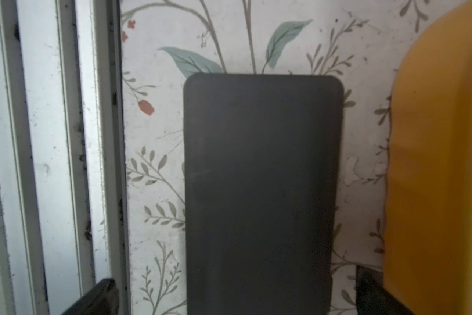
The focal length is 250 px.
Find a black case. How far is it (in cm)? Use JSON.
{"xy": [260, 123], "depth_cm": 10.7}
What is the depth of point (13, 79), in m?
0.132
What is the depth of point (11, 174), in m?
0.138
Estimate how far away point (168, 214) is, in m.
0.140
